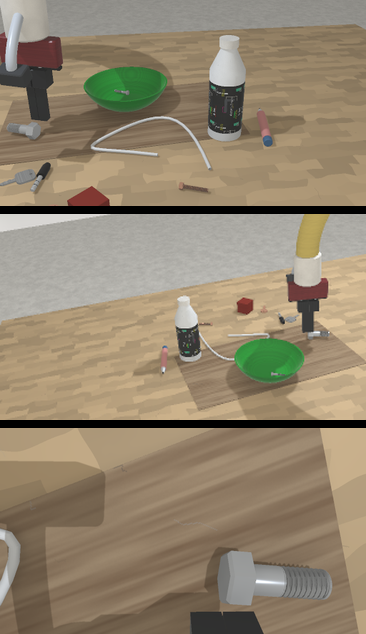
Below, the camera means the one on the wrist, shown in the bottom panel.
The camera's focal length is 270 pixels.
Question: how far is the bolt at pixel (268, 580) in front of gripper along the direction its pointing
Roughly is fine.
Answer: 10 millimetres

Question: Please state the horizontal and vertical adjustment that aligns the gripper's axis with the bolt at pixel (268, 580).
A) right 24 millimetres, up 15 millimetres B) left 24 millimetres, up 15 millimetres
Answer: A)

